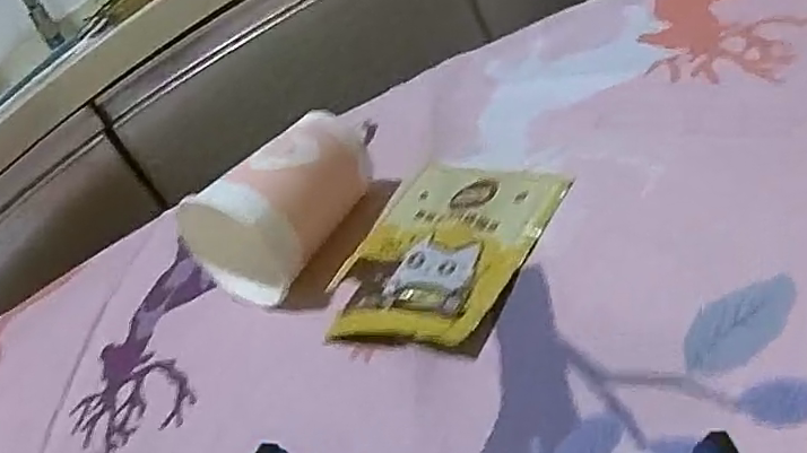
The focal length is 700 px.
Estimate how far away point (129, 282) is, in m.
0.423
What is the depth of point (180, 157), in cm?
63.7
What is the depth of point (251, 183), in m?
0.286
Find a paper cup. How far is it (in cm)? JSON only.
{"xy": [256, 227], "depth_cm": 27.3}
